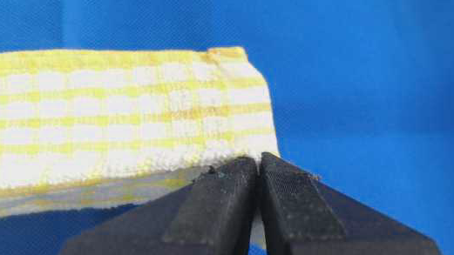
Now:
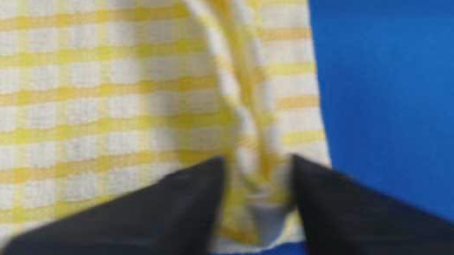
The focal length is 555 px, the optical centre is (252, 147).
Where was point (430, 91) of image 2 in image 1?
hidden
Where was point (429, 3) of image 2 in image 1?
[343, 132]
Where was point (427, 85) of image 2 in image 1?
hidden
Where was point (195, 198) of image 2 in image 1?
on the gripper
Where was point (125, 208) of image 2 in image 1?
on the gripper
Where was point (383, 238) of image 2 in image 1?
on the gripper
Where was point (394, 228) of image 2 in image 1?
on the gripper
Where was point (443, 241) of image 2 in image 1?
on the gripper
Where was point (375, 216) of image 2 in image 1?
on the gripper
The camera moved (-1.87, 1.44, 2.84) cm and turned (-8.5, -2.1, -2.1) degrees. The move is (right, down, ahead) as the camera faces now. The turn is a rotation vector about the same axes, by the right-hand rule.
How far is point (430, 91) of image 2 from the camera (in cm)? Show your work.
Same point in image 1: hidden, so can't triangulate
Depth by eye ≈ 21.3 cm
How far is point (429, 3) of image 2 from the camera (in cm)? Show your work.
Same point in image 1: (343, 132)
Lens distortion: small
Corrected for the turn = (343, 132) rotated by (8.5, 2.1, 2.1) degrees = (368, 52)
Shift in x = 368 − 429 = -61 px
Pixels from centre = 368 − 252 = 116 px
Depth = (focal length × move right − pixels from centre × move ahead) / shift = (555 × (-1.87) − 116 × 2.84) / (-61) = (-1037.85 − 329.44) / (-61) = -1367.29 / (-61) = 22.4 cm
